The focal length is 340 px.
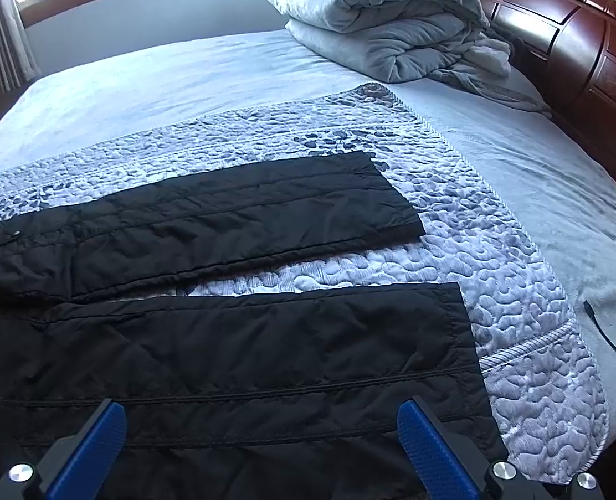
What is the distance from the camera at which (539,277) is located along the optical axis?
1.253 feet

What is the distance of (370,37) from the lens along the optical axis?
0.83m

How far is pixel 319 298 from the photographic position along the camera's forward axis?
1.095 feet

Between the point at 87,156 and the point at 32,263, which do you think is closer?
the point at 32,263

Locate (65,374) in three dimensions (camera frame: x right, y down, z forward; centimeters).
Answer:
(-23.4, 11.4, 25.2)

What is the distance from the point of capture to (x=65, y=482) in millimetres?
54

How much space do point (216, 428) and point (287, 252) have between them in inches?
7.88

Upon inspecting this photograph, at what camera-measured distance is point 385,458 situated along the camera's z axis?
0.759ft

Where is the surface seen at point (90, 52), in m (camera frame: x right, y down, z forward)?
(-1.172, -1.220, 1.430)

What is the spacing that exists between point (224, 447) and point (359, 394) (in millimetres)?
122

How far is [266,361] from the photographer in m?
0.29

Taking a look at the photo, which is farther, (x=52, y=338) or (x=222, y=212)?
(x=222, y=212)

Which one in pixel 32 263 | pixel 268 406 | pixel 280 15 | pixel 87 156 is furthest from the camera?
pixel 280 15

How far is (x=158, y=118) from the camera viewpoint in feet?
2.30

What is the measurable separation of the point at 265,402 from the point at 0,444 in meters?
0.28

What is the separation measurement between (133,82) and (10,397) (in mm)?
1010

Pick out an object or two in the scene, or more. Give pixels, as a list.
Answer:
- black cable (611, 342)

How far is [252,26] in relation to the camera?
5.419 feet
